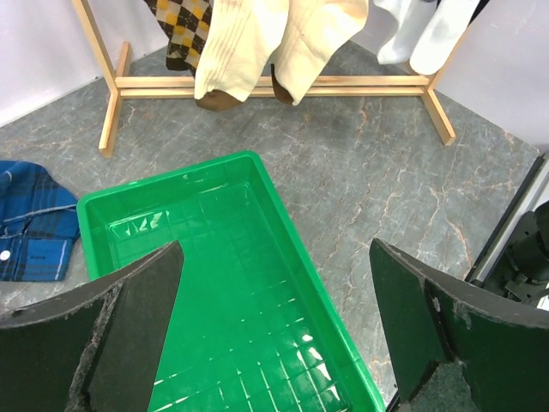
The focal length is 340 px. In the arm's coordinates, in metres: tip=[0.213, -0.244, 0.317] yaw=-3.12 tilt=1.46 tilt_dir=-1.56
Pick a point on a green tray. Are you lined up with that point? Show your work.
Green tray: pixel (258, 341)
Going straight down, the gripper lands at: (259, 361)
Error right in the image ≈ -0.002 m
Error up in the image ≈ 0.023 m
Image right, in the arm's axes = (cos(yaw), sin(yaw)) = (cos(-3.12), sin(-3.12)) = (-1.000, -0.022)
Image up, in the arm's axes = (-sin(yaw), cos(yaw)) = (0.022, -1.000)
Move = error right × image right + error up × image up = -0.002 × (-1.000, -0.022) + 0.023 × (0.022, -1.000) = (0.003, -0.023) m
Goal = tip + move = (0.213, -0.244) + (0.003, -0.023) = (0.216, -0.267) m
Length of the move = √(0.003² + (-0.023)²) = 0.023 m
Lined up (within 0.02 m)? 0.023 ≥ 0.02, so no
